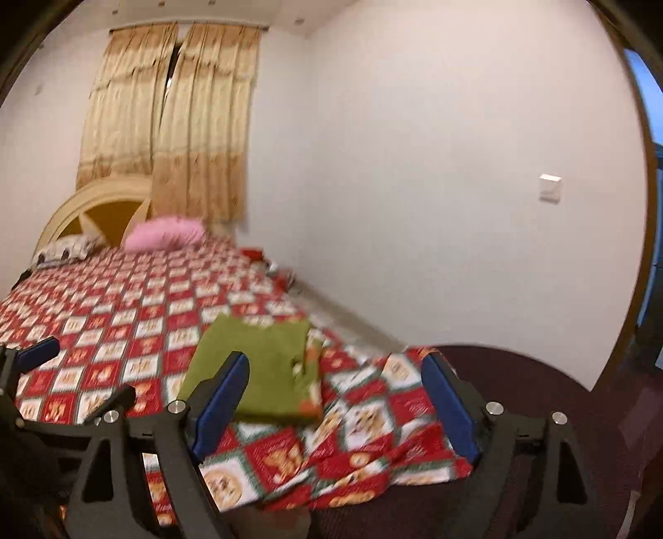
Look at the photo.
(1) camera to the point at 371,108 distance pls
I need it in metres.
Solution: 1.4m.
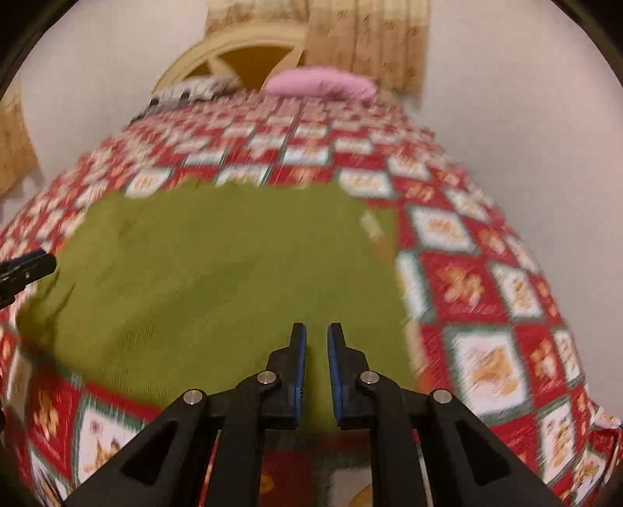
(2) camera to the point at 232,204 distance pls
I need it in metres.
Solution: 0.3m.
